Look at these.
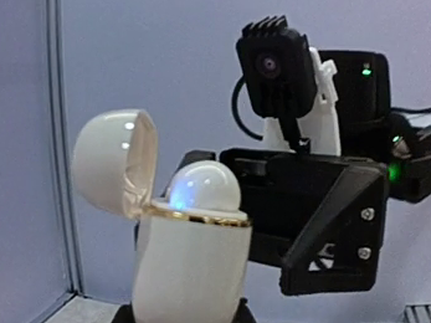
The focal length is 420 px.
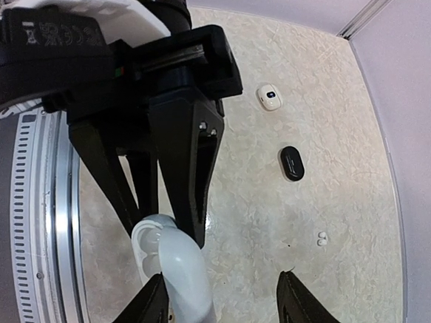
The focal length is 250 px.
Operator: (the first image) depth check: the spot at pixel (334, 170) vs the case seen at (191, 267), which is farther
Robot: The spot at pixel (334, 170).
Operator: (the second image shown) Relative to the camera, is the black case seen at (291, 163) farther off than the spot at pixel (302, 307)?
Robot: Yes.
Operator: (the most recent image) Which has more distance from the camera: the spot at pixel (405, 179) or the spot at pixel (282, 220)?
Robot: The spot at pixel (405, 179).
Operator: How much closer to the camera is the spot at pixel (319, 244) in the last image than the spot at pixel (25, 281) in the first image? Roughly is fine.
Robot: 34cm.
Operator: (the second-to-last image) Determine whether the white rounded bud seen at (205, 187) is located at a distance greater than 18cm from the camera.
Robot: No.
